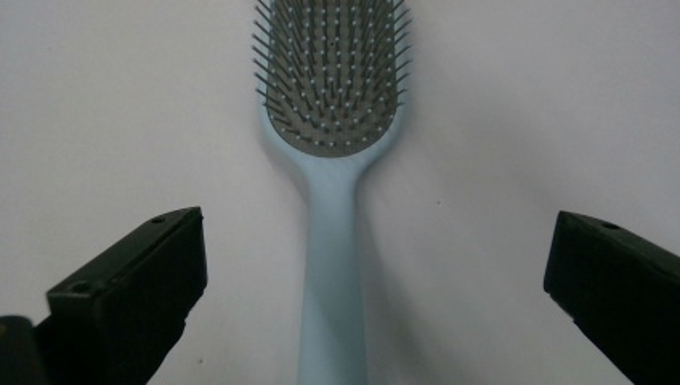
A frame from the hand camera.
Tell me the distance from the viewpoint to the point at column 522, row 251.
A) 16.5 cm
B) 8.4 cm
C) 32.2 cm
A)
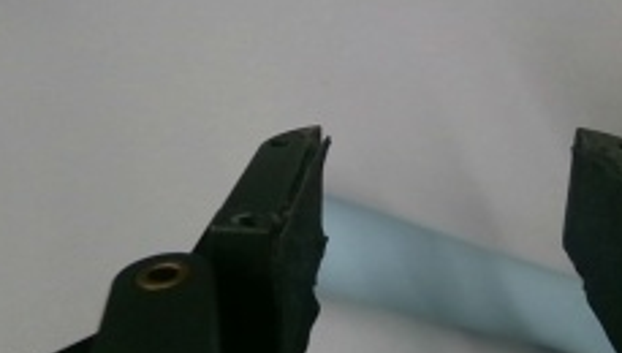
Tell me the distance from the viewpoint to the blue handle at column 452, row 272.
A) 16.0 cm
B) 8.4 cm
A)
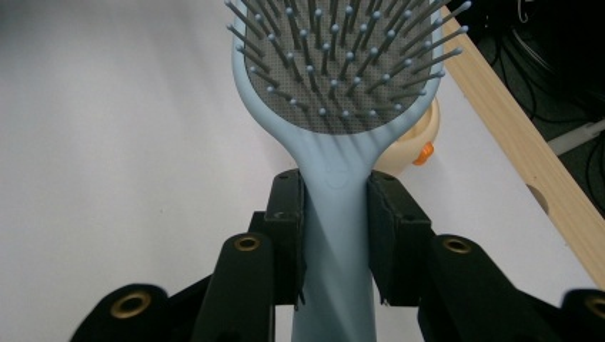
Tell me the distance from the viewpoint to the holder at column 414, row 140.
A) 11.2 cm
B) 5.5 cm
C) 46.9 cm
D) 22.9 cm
D)
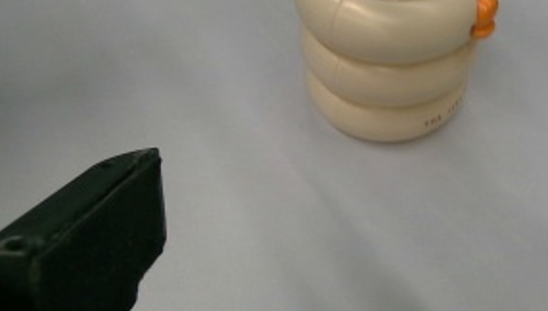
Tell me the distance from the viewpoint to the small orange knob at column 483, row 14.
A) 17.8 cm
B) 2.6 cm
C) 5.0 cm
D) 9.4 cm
A)
